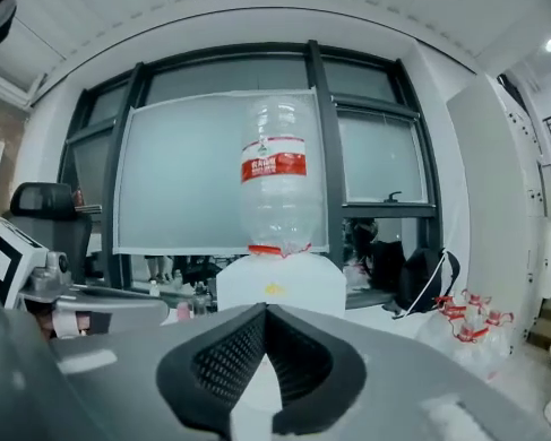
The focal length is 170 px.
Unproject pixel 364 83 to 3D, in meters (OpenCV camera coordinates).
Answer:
(0.826, -1.253, 1.227)

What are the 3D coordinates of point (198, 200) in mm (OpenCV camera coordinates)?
(-508, -133, 1067)

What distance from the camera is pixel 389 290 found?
3.677 feet

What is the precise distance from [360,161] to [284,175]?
0.968m

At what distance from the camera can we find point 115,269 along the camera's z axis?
992 millimetres

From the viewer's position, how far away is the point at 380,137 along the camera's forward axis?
1128mm

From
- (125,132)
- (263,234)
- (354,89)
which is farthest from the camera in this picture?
(354,89)

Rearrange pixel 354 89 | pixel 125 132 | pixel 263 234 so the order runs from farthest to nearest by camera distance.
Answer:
1. pixel 354 89
2. pixel 125 132
3. pixel 263 234

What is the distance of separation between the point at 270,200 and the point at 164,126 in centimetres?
127.5

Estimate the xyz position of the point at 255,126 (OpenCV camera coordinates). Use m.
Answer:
(-0.052, -0.252, 0.420)

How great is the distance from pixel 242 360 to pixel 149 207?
4.340 ft

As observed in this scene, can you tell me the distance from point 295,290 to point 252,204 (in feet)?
0.744

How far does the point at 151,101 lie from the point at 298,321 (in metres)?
1.924

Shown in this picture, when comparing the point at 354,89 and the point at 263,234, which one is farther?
the point at 354,89

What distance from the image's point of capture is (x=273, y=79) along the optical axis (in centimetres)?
118.8

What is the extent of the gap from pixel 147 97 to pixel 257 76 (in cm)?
102.9

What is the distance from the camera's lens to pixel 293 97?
111.6cm

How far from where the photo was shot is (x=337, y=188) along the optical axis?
102.8 cm

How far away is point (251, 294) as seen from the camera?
352 mm

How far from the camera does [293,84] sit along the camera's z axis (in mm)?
1196

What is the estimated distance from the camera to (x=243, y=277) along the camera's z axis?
0.357 metres

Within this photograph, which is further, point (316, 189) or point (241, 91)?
point (241, 91)
